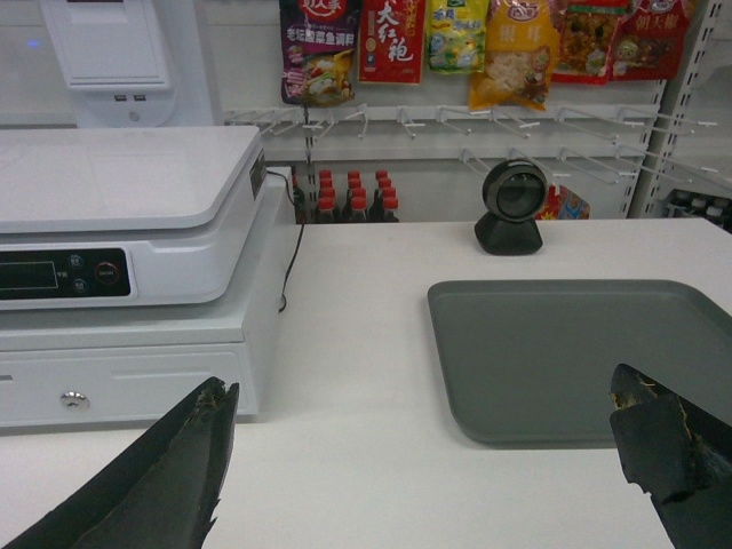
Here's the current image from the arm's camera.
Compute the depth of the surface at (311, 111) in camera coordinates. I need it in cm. Approx. 109.0 centimetres.
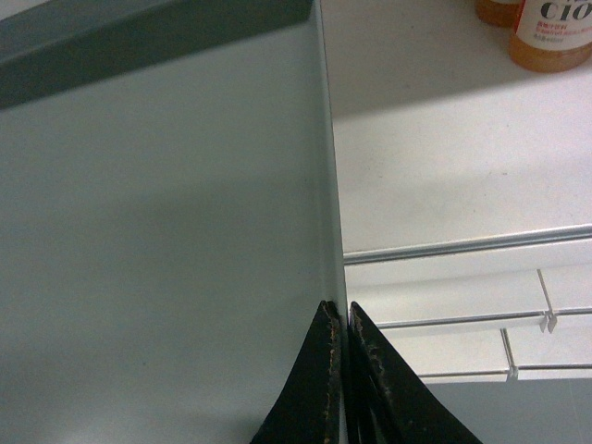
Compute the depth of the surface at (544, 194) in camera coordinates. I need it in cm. Approx. 24.8 centimetres.
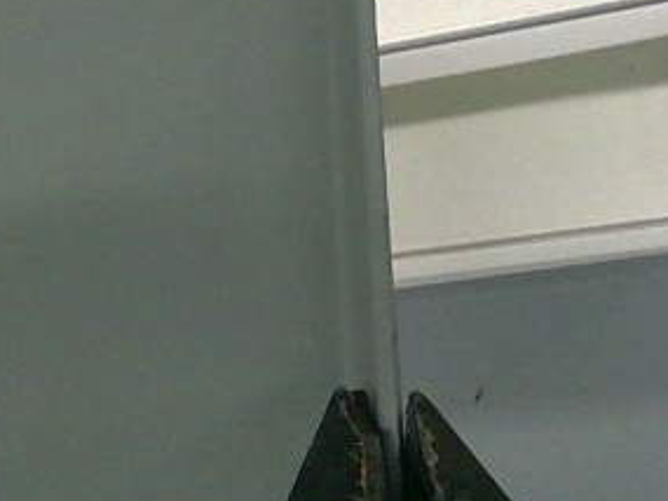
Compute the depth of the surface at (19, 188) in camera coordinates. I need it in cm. Approx. 13.5 centimetres.
